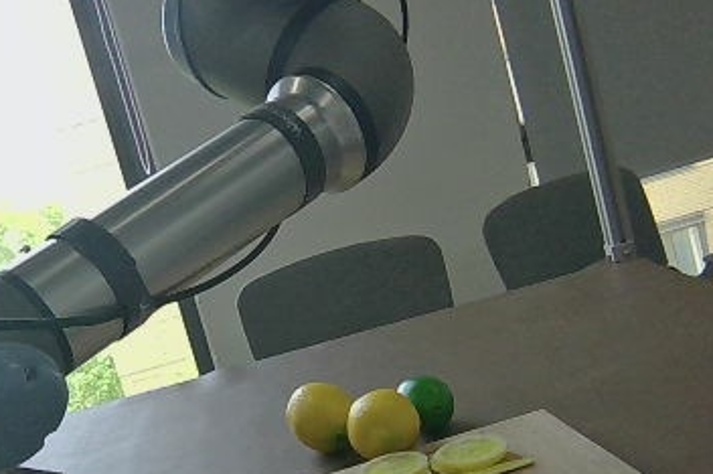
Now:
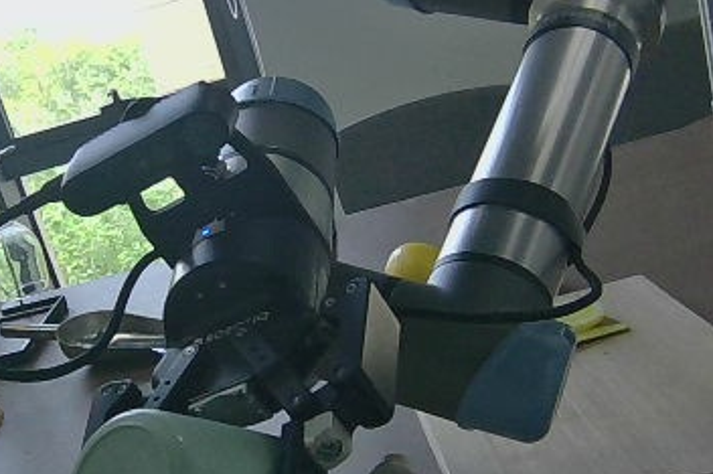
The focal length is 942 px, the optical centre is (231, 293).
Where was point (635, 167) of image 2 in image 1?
[534, 308]
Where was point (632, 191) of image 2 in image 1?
[532, 330]
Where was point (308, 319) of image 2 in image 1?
moved
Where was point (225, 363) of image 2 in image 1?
moved
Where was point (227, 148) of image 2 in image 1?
moved
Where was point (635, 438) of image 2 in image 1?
out of view
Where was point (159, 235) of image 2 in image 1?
moved
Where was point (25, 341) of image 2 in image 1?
out of view
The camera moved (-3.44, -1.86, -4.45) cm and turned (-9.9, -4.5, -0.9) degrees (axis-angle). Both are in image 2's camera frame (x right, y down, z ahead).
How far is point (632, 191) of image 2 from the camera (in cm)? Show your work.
In image 1: (532, 330)
Lens distortion: small
Corrected for the turn = (532, 330) rotated by (9.9, 4.5, 0.9) degrees = (619, 171)
Shift in y = 171 − 191 = -20 px
Pixels from centre = 171 − 293 = -122 px
Depth = (focal length × move down − pixels from centre × move ahead) / shift = (942 × (-1.86) − (-122) × (-4.45)) / (-20) = (-1752.12 − 542.9) / (-20) = -2295.02 / (-20) = 114.8 cm
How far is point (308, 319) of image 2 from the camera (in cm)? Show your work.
In image 1: it moved, so can't triangulate
Depth ≈ 37.6 cm
